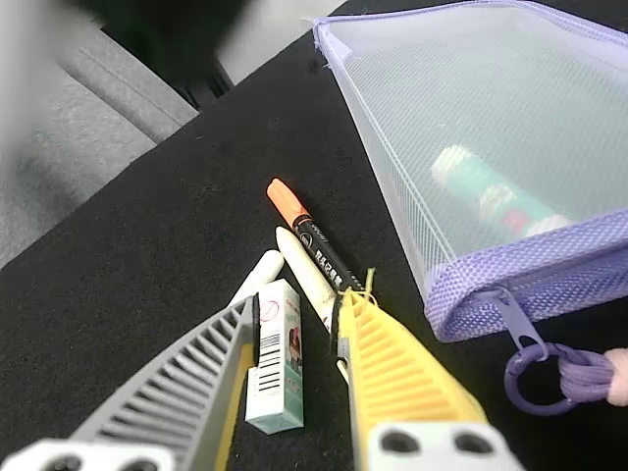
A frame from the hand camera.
What's nearer the camera in this picture, the orange-capped marker near [314, 241] or the small white box near [274, 373]?
(a) the small white box (b) the orange-capped marker
(a) the small white box
What's nearer the camera in this picture, the spot at [133, 281] or the cream pen near [301, 267]?
(a) the spot at [133, 281] (b) the cream pen near [301, 267]
(b) the cream pen near [301, 267]
What's nearer the camera in this picture, the spot at [227, 112] or the spot at [583, 83]?
(a) the spot at [583, 83] (b) the spot at [227, 112]
(a) the spot at [583, 83]
What's nearer the camera in this picture, the spot at [180, 305] or the spot at [87, 287]?
(a) the spot at [87, 287] (b) the spot at [180, 305]
(b) the spot at [180, 305]
